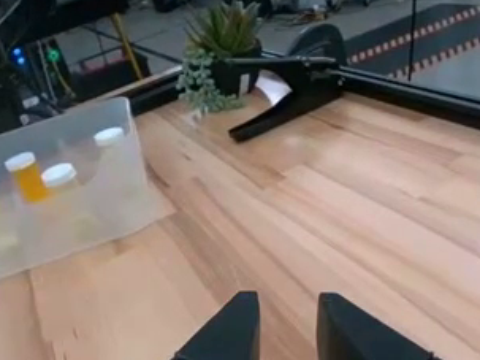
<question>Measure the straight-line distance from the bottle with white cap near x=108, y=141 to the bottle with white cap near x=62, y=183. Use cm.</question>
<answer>roughly 6.5 cm</answer>
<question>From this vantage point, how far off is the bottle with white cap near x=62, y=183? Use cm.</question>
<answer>roughly 41.6 cm</answer>
